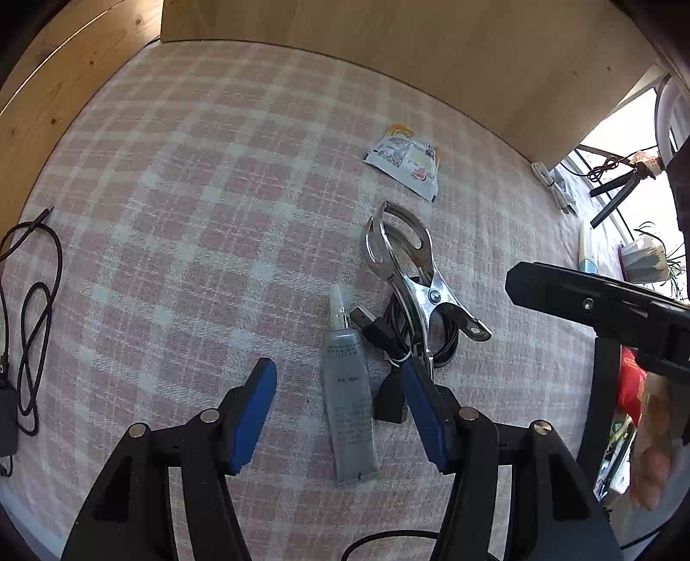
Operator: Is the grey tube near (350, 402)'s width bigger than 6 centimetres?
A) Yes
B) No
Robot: B
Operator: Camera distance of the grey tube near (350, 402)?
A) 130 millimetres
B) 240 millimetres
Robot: A
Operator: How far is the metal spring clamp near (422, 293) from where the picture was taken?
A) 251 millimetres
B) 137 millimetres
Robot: B
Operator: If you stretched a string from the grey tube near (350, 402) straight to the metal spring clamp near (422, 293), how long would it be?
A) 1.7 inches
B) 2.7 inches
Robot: B
